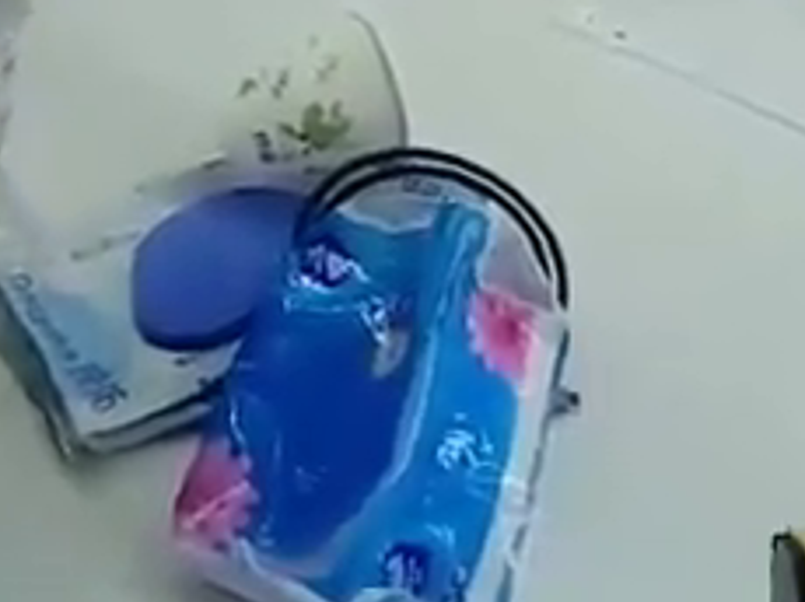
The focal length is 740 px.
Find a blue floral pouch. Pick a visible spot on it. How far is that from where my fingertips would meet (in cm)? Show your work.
Where the fingertips would meet: at (425, 532), depth ≈ 12.8 cm
Blue floral pouch: at (362, 481), depth ≈ 20.0 cm
Ahead = object depth − fingertip depth = 20.0 − 12.8 = 7.2 cm
Right of the fingertips ≈ -1.2 cm
Down from the fingertips ≈ 1.5 cm
Distance = √(ahead² + right² + down²) = √(7.2² + (-1.2)² + 1.5²) = 7.5 cm
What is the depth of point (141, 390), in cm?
25.6
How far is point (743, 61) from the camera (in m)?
0.571
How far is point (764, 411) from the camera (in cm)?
28.3
